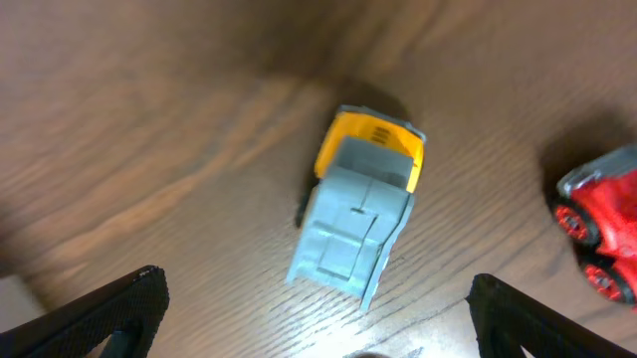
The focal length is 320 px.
Euclidean distance to the red toy from fingertips = 18.3 centimeters
